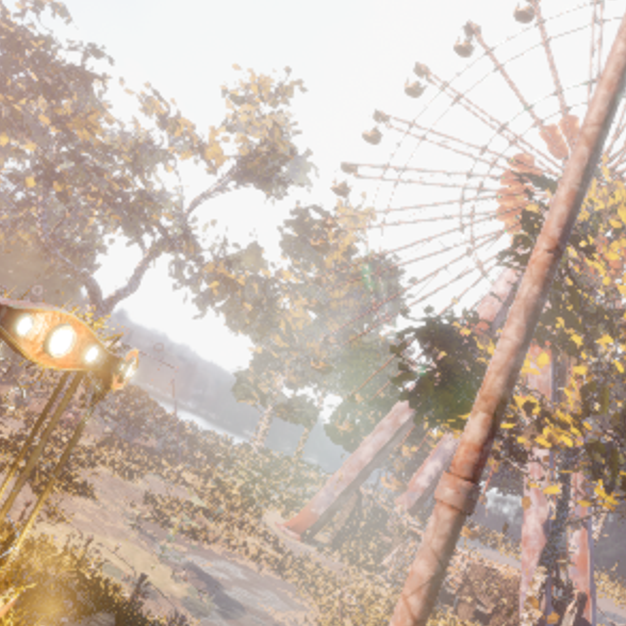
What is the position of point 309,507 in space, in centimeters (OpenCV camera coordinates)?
(-3, 1133, 4137)

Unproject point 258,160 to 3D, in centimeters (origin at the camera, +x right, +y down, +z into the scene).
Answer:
(-484, -1428, 6251)

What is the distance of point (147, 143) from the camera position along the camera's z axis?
188 ft

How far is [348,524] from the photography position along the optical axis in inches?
1676

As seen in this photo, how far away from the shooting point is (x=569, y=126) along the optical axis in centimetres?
4622

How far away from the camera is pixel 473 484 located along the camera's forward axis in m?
3.34

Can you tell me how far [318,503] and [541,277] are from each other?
39231 mm

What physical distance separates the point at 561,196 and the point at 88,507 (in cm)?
2374

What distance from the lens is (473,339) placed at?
26087mm

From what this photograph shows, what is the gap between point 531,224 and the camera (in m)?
25.9

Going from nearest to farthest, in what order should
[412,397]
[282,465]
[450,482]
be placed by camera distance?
[450,482]
[412,397]
[282,465]

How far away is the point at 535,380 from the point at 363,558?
13.5 m

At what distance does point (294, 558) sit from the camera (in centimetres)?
3462

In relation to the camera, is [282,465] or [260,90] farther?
[282,465]

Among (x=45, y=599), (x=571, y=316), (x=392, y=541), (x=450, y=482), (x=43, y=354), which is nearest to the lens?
(x=450, y=482)

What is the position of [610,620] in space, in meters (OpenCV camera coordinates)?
(24.34, 24.78, 56.30)

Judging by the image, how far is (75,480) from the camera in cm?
2711

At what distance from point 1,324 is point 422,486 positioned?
42131 mm

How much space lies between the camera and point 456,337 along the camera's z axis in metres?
25.9

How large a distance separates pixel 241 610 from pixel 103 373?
15.9m

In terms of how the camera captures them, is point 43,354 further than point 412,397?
No

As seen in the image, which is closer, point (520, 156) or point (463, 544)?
point (520, 156)

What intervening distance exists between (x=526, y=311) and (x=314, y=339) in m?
72.6
